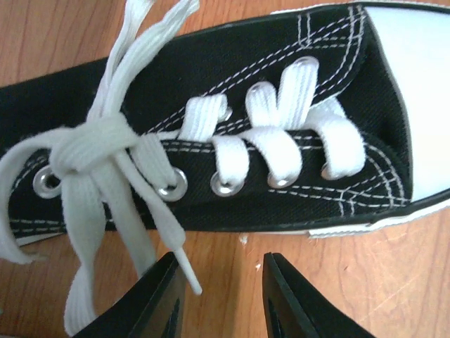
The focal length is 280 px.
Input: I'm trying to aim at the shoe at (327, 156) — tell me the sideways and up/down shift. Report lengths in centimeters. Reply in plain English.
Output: Lining up the fingers on the shoe at (327, 156) means moving them 2.8 cm to the right and 4.3 cm up.
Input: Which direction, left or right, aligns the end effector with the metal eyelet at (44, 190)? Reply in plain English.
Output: Relative to the gripper, the metal eyelet at (44, 190) is on the left.
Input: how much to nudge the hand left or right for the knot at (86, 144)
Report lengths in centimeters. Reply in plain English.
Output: The sideways correction needed to align the end effector with the knot at (86, 144) is 3.2 cm to the left.
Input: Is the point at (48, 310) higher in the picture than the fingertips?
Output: No.
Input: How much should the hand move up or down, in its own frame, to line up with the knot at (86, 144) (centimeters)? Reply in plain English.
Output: In tool coordinates, the vertical delta from the gripper's pointing axis to the knot at (86, 144) is 5.0 cm up.
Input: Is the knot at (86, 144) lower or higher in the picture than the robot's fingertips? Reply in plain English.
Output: In the picture, the knot at (86, 144) appears higher than the robot's fingertips.
